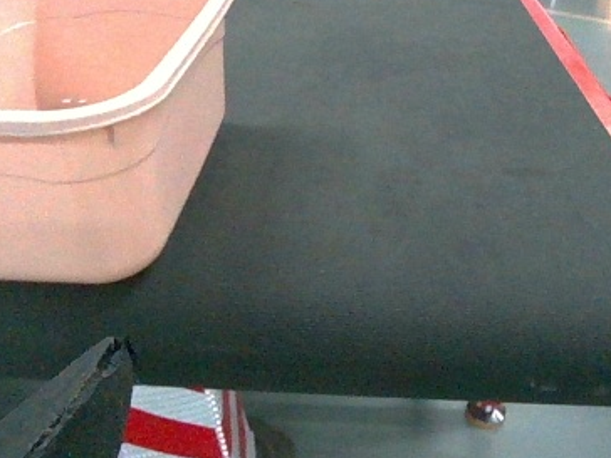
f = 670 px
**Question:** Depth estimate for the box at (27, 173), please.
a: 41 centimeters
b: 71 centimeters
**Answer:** a

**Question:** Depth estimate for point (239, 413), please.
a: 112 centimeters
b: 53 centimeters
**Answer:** a

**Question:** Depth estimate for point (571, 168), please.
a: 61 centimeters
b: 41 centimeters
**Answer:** a

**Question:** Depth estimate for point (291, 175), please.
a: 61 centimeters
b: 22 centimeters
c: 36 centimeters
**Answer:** a

